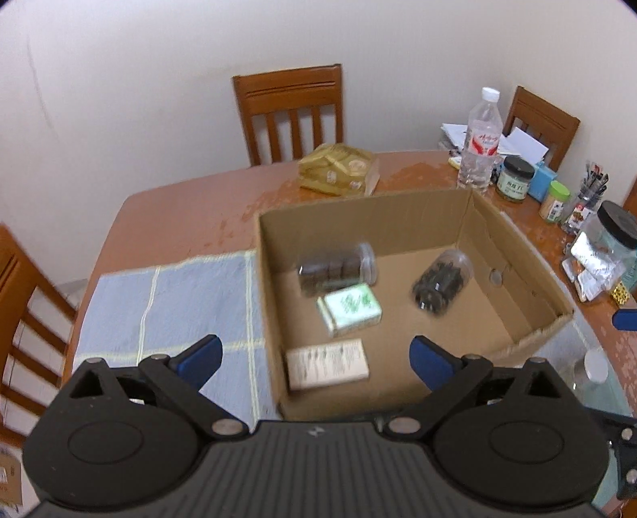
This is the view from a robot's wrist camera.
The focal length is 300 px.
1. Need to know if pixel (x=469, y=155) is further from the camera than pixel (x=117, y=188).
No.
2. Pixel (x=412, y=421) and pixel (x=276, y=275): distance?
345 mm.
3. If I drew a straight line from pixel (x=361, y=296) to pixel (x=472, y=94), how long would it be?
1275 mm.
